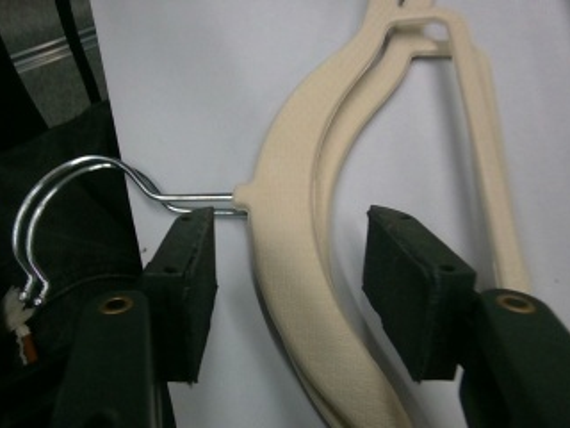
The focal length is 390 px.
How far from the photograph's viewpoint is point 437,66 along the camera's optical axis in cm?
14.8

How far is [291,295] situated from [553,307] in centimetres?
7.0

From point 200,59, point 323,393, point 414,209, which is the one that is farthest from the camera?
point 200,59

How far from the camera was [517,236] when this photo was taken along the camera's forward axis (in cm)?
11.7

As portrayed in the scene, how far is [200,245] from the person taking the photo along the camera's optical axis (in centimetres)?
7.9

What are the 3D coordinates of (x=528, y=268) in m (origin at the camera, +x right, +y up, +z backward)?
(0.068, -0.015, -0.112)

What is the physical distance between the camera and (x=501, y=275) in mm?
111

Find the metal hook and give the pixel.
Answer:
[27,218]

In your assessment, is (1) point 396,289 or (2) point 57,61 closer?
(1) point 396,289

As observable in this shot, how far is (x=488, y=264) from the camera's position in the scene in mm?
114

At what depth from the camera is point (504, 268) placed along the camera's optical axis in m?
0.111

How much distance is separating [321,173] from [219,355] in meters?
0.064

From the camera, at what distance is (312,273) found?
111mm

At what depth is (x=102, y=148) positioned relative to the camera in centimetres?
24.9

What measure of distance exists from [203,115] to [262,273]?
0.067 m

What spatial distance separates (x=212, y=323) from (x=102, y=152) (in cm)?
18.6

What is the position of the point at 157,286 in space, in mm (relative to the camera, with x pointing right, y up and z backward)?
(-23, -13, -67)

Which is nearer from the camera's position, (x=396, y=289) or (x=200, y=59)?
(x=396, y=289)
